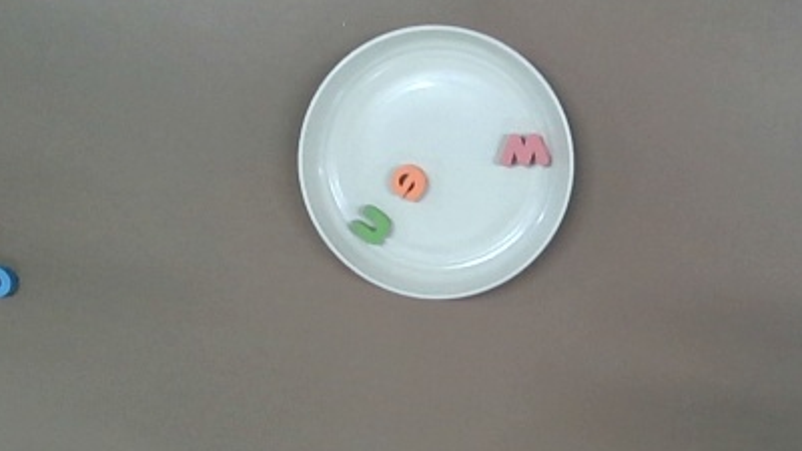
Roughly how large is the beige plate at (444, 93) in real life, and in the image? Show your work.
Actual span ≈ 20.1 cm
Edges: (297, 163), (574, 163)
Span in pixels = 574 − 297 = 277 px
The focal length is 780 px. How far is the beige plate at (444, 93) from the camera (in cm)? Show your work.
Distance from the camera = focal length × actual span ÷ span in pixels = 780 × 20.1 ÷ 277 = 56.6 cm
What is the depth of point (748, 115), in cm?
57.5
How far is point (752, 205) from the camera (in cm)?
58.6
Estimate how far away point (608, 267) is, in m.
0.596
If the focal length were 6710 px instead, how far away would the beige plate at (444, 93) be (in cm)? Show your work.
Distance from the camera = focal length × actual span ÷ span in pixels = 6710 × 20.1 ÷ 277 = 486.9 cm
